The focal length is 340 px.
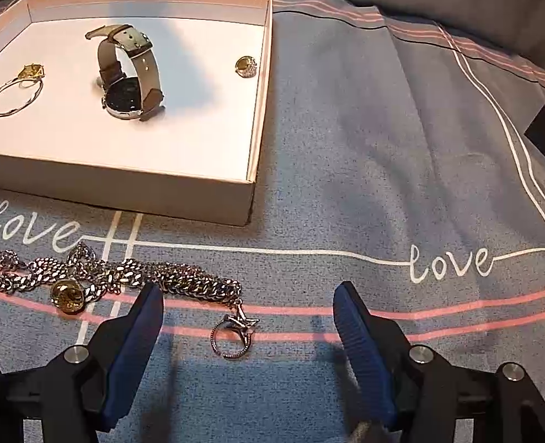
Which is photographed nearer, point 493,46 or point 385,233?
point 385,233

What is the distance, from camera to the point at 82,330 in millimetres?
137

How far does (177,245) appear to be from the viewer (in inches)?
6.63

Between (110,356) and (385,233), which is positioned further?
(385,233)

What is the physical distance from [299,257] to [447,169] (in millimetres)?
139

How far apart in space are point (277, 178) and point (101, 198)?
10.2 cm

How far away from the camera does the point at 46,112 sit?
0.656 ft

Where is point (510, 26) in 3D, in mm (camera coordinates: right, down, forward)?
(364, -278, 348)

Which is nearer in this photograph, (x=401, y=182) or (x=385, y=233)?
(x=385, y=233)

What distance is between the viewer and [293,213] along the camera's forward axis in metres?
0.187

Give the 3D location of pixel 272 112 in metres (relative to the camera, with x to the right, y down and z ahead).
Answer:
(0.001, -0.076, 0.231)

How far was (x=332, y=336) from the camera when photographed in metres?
0.151

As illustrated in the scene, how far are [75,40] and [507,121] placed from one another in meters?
0.434

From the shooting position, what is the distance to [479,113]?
0.269 metres

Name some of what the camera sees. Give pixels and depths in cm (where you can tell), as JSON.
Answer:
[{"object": "pale shallow box", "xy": [82, 180], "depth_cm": 15.2}, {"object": "wristwatch", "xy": [132, 80]}, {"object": "gold charm", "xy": [31, 71], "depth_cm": 21.7}, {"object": "small gold stud", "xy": [246, 67], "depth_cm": 25.0}, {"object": "gold ball", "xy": [68, 298], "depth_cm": 14.3}, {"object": "silver chain", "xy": [104, 276]}]

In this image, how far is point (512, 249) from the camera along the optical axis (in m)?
0.189

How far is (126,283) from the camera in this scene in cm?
15.4

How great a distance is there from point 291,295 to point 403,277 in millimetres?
65
